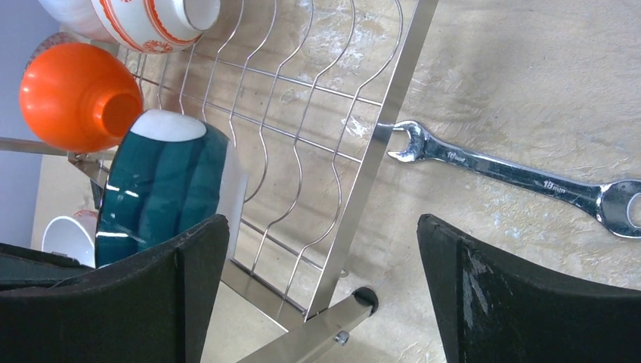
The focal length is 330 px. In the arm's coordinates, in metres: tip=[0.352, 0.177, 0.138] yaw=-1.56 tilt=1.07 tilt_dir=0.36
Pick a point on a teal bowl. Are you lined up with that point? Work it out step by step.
Teal bowl: at (177, 181)
Spot straight below the gripper: (408, 216)
Error right in the picture ≈ -0.063 m
Error up in the picture ≈ 0.018 m
Picture right, in the arm's axes = (cos(yaw), sin(yaw)) = (cos(-1.56), sin(-1.56)) = (0.011, -1.000)
Picture up, in the arm's axes = (-sin(yaw), cos(yaw)) = (1.000, 0.011)
Move = error right × picture right + error up × picture up = -0.063 × (0.011, -1.000) + 0.018 × (1.000, 0.011) = (0.017, 0.063) m
Target = tip + move = (0.352, 0.177) + (0.017, 0.063) = (0.369, 0.240) m
Distance to move = √(0.017² + 0.063²) = 0.065 m
Lined up (within 0.02 m)? 0.065 ≥ 0.02, so no
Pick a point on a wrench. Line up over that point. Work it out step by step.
Wrench: at (604, 200)
Spot straight below the gripper: (408, 216)
Error right in the picture ≈ 0.119 m
Error up in the picture ≈ 0.011 m
Picture right, in the arm's axes = (cos(yaw), sin(yaw)) = (cos(-1.56), sin(-1.56)) = (0.011, -1.000)
Picture up, in the arm's axes = (-sin(yaw), cos(yaw)) = (1.000, 0.011)
Move = error right × picture right + error up × picture up = 0.119 × (0.011, -1.000) + 0.011 × (1.000, 0.011) = (0.012, -0.119) m
Target = tip + move = (0.352, 0.177) + (0.012, -0.119) = (0.364, 0.058) m
Distance to move = √(0.012² + (-0.119)²) = 0.120 m
Lined up already (within 0.02 m)? 0.120 ≥ 0.02, so no
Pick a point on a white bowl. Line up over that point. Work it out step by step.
White bowl: at (156, 26)
Spot straight below the gripper: (408, 216)
Error right in the picture ≈ -0.176 m
Error up in the picture ≈ 0.156 m
Picture right, in the arm's axes = (cos(yaw), sin(yaw)) = (cos(-1.56), sin(-1.56)) = (0.011, -1.000)
Picture up, in the arm's axes = (-sin(yaw), cos(yaw)) = (1.000, 0.011)
Move = error right × picture right + error up × picture up = -0.176 × (0.011, -1.000) + 0.156 × (1.000, 0.011) = (0.154, 0.178) m
Target = tip + move = (0.352, 0.177) + (0.154, 0.178) = (0.506, 0.355) m
Distance to move = √(0.154² + 0.178²) = 0.235 m
Lined up already (within 0.02 m)? 0.235 ≥ 0.02, so no
